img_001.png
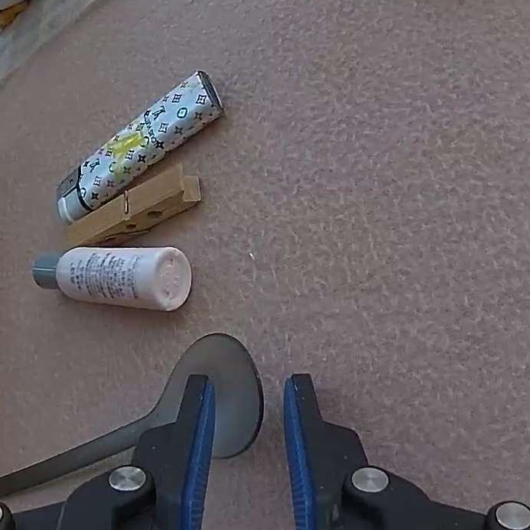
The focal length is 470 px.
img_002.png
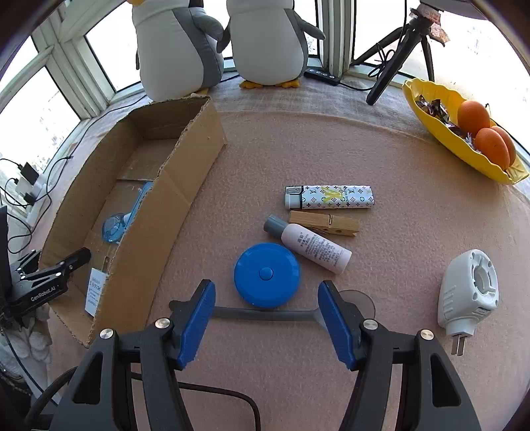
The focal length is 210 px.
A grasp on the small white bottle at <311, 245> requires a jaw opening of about 1.9 centimetres.
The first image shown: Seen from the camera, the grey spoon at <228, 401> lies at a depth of 12.5 centimetres.
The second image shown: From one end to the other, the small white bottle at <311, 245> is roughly 7.0 centimetres.
